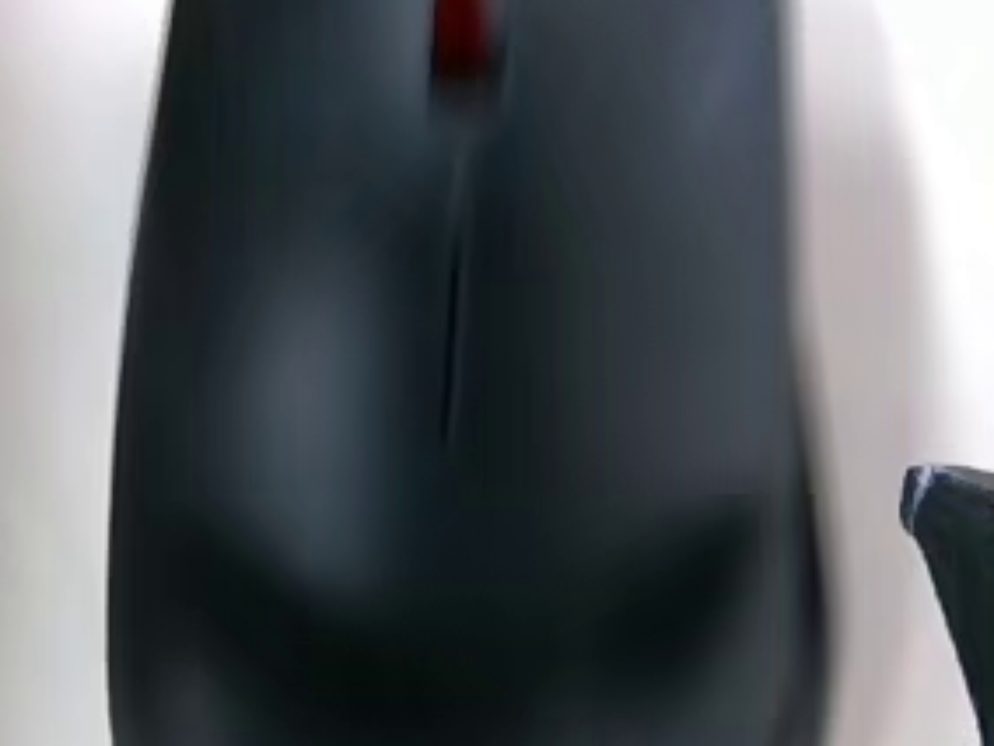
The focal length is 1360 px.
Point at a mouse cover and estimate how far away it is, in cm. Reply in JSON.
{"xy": [470, 478], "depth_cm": 10.4}
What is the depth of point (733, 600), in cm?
10.6
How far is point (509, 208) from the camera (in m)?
0.109
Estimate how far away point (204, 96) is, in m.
0.123
